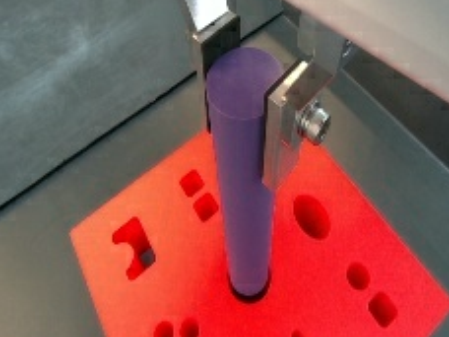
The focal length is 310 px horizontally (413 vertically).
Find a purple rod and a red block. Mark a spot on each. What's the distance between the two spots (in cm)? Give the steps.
Purple rod: pixel (239, 83), depth ≈ 12.3 cm
Red block: pixel (347, 300), depth ≈ 23.9 cm
Difference in the image plane ≈ 12.8 cm
Depth difference = 23.9 − 12.3 = 11.6 cm
Distance = √(difference in the image plane² + depth difference²) = √(12.8² + 11.6²) = 17.3 cm
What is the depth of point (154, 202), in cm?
28.4
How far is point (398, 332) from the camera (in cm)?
22.7
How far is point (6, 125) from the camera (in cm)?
34.1
